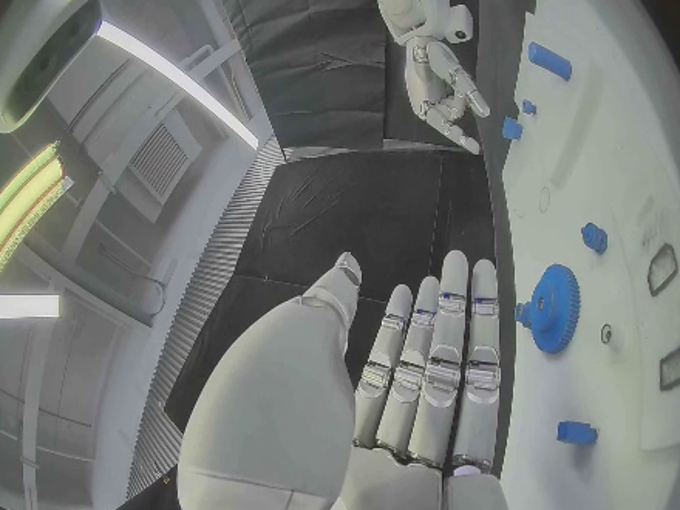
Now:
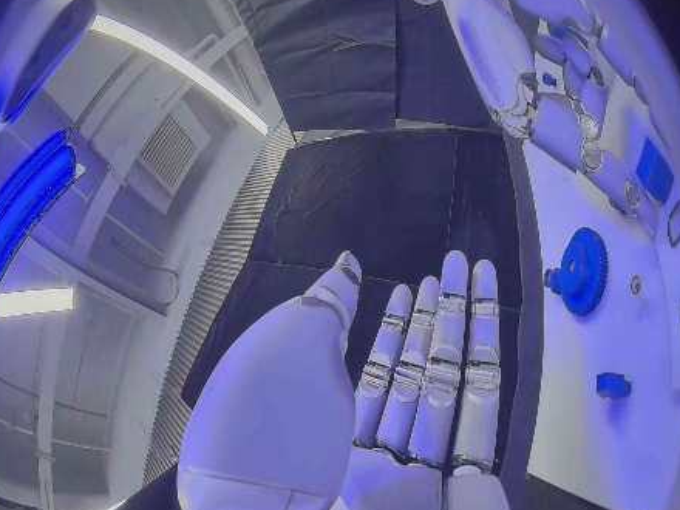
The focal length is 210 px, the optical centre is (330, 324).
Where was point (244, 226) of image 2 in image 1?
[232, 240]
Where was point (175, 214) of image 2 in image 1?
[164, 223]
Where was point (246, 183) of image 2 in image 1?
[235, 196]
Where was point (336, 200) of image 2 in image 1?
[322, 218]
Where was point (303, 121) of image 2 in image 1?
[293, 138]
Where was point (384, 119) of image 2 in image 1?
[371, 139]
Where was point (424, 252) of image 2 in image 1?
[409, 272]
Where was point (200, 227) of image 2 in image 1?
[188, 239]
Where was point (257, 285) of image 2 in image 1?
[243, 300]
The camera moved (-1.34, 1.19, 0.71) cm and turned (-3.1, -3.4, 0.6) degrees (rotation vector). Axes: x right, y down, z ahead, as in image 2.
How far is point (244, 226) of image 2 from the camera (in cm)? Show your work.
Match in image 1: (232, 240)
Lens distortion: too large to triangulate
Depth ≈ 133.5 cm
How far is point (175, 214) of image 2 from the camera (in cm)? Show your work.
Match in image 1: (164, 223)
Lens distortion: too large to triangulate
Depth ≈ 146.2 cm
